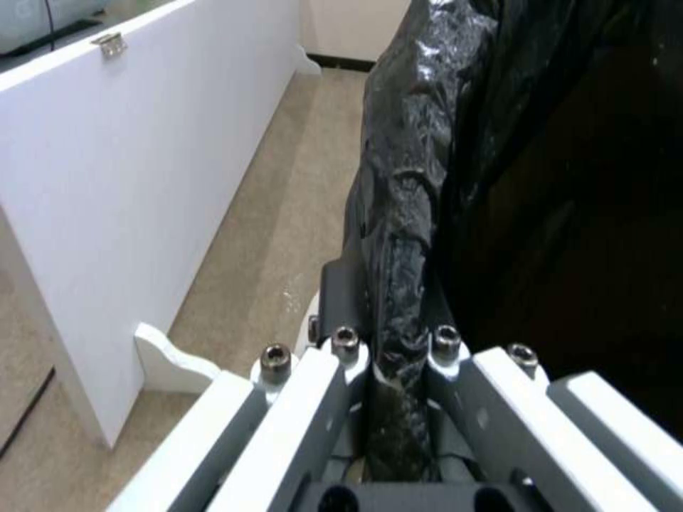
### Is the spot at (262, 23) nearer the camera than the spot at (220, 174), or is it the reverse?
spot at (220, 174)

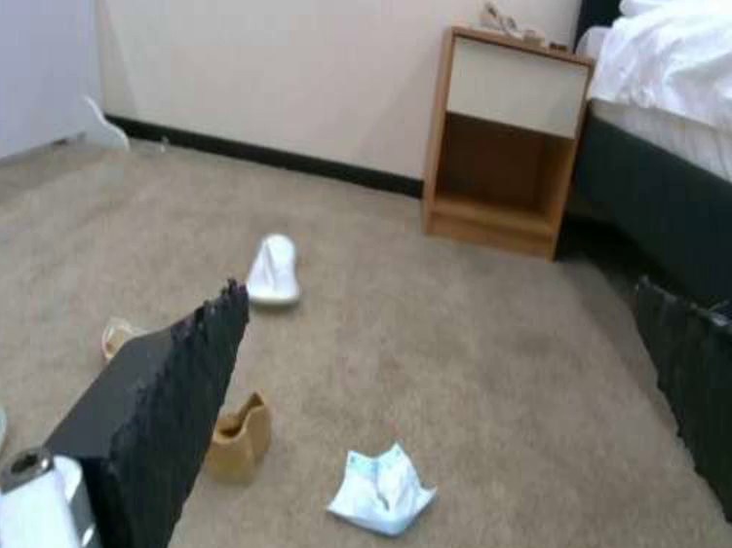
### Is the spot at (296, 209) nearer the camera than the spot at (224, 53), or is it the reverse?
spot at (296, 209)

